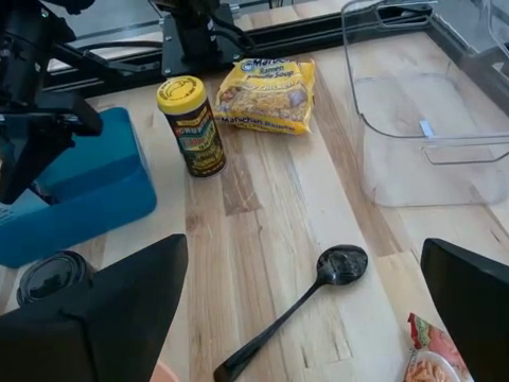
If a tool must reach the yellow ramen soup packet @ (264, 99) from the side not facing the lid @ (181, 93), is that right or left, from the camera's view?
right

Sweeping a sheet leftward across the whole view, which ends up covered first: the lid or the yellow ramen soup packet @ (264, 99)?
the yellow ramen soup packet

